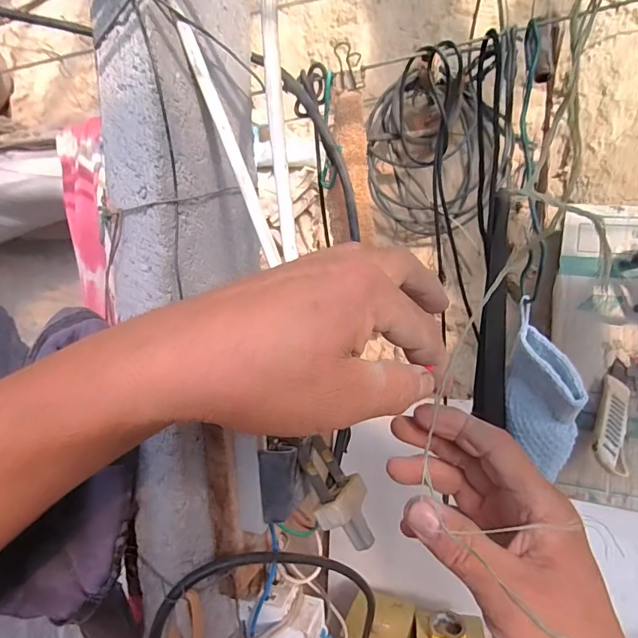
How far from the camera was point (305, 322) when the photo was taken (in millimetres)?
165

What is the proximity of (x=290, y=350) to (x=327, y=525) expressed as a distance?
0.215 m

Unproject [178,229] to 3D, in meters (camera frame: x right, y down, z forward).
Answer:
(-0.096, -0.061, 0.300)

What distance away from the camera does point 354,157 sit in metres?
0.377

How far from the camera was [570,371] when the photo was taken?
0.349 meters

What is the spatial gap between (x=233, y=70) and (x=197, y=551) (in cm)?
38.1

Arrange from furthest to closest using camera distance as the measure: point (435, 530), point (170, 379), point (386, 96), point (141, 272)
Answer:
1. point (386, 96)
2. point (141, 272)
3. point (435, 530)
4. point (170, 379)

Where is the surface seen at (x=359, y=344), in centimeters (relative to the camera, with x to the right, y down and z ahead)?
(1.6, 1.1, 17.8)

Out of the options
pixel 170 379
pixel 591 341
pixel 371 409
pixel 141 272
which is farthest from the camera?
pixel 591 341

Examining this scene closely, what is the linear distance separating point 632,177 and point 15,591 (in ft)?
2.940

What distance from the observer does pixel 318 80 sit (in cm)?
38.1

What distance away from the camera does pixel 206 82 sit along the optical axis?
30.5 cm

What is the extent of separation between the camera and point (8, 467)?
15.1 cm

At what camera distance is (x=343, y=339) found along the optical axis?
16.9 cm

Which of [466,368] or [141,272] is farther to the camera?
[466,368]

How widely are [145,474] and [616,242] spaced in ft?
2.328

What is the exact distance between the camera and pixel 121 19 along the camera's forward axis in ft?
0.952

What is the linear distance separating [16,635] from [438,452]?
4.595ft

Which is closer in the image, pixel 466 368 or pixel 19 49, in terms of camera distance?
pixel 466 368

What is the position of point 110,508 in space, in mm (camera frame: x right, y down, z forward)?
(-151, 137, 317)

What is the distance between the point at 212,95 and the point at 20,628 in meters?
1.421

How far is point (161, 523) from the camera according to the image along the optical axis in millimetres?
328

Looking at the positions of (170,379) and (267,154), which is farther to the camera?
(267,154)
